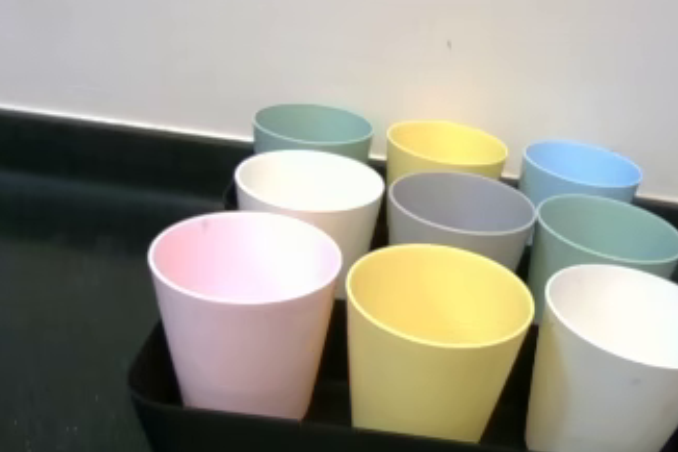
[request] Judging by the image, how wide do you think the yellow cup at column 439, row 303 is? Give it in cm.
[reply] 6.9 centimeters
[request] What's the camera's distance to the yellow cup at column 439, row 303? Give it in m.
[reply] 0.322 meters
